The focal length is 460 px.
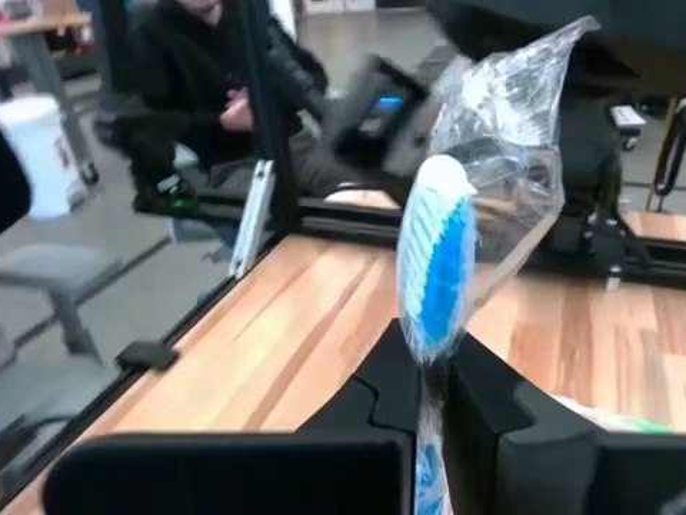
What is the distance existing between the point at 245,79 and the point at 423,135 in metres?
0.45

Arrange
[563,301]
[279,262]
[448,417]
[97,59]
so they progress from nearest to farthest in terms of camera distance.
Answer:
1. [448,417]
2. [563,301]
3. [279,262]
4. [97,59]

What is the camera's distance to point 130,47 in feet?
2.17

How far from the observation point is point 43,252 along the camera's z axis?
824 mm

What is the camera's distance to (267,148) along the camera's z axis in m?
0.59

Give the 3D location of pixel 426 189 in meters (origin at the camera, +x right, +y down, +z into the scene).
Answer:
(0.015, -0.012, 0.080)

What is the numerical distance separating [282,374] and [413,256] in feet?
1.23

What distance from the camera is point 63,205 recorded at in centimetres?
290.1

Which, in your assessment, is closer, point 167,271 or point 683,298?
point 683,298

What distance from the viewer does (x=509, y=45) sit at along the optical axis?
117mm

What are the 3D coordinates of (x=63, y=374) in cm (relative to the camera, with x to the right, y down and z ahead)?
(-41.9, 17.6, 73.1)

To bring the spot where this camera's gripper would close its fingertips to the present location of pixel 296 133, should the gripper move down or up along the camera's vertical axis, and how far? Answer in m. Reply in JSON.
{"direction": "up", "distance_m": 0.181}

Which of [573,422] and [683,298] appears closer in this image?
[573,422]

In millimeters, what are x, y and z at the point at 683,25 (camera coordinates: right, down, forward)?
(64, -43, 81)

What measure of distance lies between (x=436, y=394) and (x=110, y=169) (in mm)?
3811

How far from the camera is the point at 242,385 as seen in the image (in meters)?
0.43

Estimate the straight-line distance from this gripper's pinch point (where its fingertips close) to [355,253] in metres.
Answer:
0.49

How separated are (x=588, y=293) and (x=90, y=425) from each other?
1.616 ft

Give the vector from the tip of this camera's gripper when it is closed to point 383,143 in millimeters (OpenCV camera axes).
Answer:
(-5, -58, 53)

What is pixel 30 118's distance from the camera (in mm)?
2688

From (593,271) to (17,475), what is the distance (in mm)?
552

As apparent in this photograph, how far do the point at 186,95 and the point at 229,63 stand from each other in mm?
166

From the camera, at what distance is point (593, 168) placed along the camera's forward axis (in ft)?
1.40

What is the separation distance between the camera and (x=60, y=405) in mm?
673

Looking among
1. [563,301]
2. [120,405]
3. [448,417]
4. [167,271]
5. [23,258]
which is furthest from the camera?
[167,271]

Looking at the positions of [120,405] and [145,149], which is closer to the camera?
[120,405]

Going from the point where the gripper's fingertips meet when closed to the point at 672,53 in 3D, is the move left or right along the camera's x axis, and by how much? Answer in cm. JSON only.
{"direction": "right", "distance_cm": 4.4}
